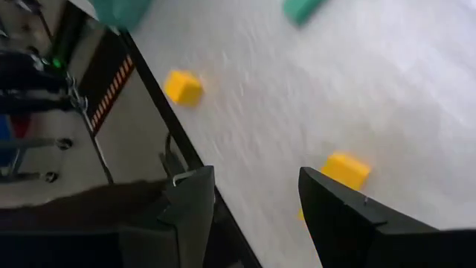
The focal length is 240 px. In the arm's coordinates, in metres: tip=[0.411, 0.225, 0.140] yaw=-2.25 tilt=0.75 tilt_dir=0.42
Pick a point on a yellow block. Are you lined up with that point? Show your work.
Yellow block: pixel (344, 170)
Where the gripper would land if it went straight down: (345, 149)
Gap right in the image ≈ 0.007 m
Gap up in the image ≈ -0.014 m
Image right, in the arm's axes = (cos(yaw), sin(yaw)) = (cos(-2.25), sin(-2.25)) = (-0.628, -0.778)
Image up, in the arm's axes = (-sin(yaw), cos(yaw)) = (0.778, -0.628)
Move = gap right × image right + gap up × image up = 0.007 × (-0.628, -0.778) + (-0.014) × (0.778, -0.628) = (-0.015, 0.003) m
New position = tip + move = (0.411, 0.225) + (-0.015, 0.003) = (0.396, 0.228) m
Distance to move = √((-0.015)² + 0.003²) = 0.015 m
Lined up (within 0.02 m)? 0.015 < 0.02, so yes
